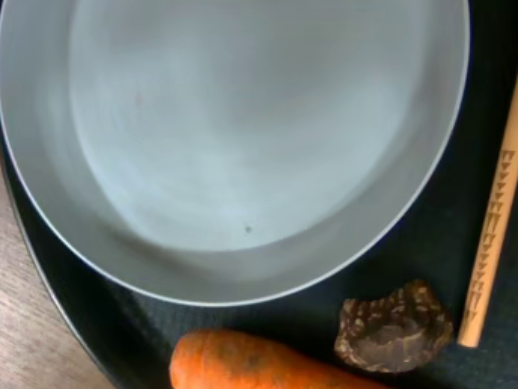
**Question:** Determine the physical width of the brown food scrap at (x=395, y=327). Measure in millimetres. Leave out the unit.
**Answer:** 28

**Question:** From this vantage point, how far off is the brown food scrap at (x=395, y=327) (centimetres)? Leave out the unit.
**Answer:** 17.5

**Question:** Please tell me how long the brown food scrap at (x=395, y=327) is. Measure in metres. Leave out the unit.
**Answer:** 0.045

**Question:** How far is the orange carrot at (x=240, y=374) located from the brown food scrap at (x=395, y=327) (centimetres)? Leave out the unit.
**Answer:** 6.0

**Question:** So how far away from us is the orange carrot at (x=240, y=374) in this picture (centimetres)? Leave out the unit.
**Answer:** 18.4

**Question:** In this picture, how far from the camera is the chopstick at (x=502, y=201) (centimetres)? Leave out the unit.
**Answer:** 17.5

